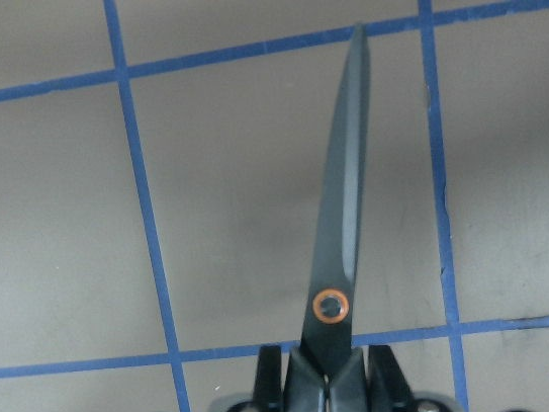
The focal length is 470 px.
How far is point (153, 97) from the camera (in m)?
0.38
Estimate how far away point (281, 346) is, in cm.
39.5
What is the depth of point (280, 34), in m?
0.36
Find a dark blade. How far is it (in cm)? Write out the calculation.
Location: (327, 326)
Edge pixels: (323, 373), (348, 54)
Size in the image = sqrt((348 - 323)^2 + (373 - 54)^2) = 320 px
Actual size: about 9.5 cm
Depth = focal length * actual size / size in the image = 470 * 9.5 / 320 = 14.0 cm
